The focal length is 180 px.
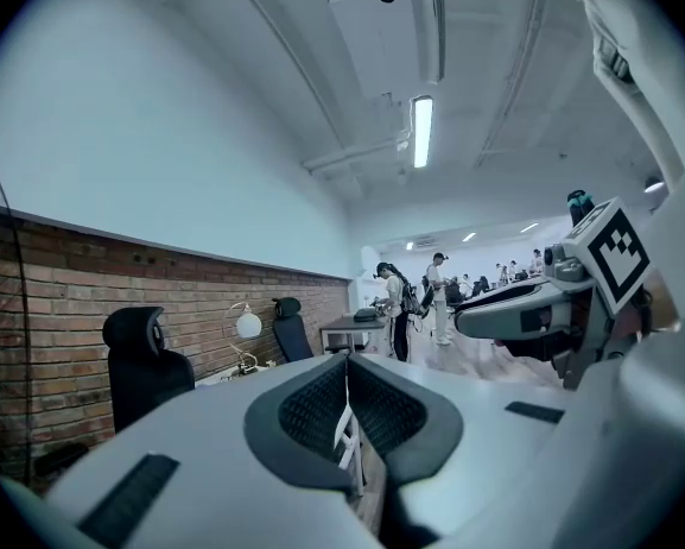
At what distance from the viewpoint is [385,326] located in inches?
78.80

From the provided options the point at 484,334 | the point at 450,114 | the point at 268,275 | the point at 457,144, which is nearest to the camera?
the point at 484,334

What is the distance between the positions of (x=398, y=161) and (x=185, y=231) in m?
2.738

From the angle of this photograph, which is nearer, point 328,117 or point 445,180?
point 328,117

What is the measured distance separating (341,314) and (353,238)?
1.531 m

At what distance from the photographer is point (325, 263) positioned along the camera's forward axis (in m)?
2.334

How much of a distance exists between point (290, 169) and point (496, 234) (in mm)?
5606

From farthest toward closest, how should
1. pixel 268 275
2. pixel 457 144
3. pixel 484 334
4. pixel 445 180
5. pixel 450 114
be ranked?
pixel 445 180, pixel 457 144, pixel 450 114, pixel 268 275, pixel 484 334

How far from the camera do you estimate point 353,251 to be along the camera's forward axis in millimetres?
3523

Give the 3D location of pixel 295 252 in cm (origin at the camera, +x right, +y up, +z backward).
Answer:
(-45.2, 20.8, -167.0)

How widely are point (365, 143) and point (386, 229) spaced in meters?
1.883

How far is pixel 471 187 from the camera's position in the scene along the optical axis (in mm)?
2782

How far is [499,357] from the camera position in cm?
193.7

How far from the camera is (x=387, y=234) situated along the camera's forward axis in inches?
134.32

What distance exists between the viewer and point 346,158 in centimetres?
195.5

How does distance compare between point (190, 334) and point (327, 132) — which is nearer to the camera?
point (190, 334)

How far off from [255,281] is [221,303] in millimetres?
348

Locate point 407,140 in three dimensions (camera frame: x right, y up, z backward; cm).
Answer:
(75.4, 155.4, -172.2)

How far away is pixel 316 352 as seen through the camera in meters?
2.012

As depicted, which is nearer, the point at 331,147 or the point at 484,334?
the point at 484,334

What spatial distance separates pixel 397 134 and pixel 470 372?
2.929 meters

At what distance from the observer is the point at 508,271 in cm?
405.3

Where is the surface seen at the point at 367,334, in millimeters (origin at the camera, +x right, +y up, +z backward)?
(502, -1222, -3534)
